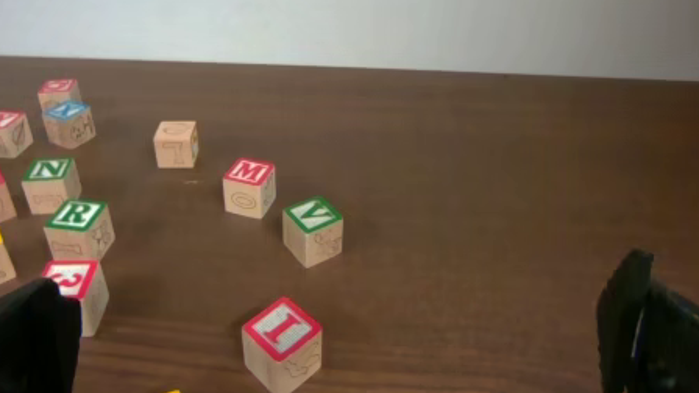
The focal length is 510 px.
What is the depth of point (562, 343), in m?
0.287
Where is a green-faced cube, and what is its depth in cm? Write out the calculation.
Location: (311, 219)
Edges: (303, 201), (324, 259)
Apparent size = √((324 − 303)² + (259 − 201)²) = 62 px
Physical size ≈ 4.1 cm
Distance from the camera = focal length × physical size ÷ apparent size = 510 × 4.1 ÷ 62 = 33.7 cm
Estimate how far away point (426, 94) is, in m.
0.566
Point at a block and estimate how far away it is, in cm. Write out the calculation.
Location: (283, 334)
Edges: (256, 316), (310, 375)
Apparent size = √((310 − 256)² + (375 − 316)²) = 80 px
Physical size ≈ 4.1 cm
Distance from the camera = focal length × physical size ÷ apparent size = 510 × 4.1 ÷ 80 = 26.1 cm
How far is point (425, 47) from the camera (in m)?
0.615
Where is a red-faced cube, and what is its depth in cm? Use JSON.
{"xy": [2, 131], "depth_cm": 42.8}
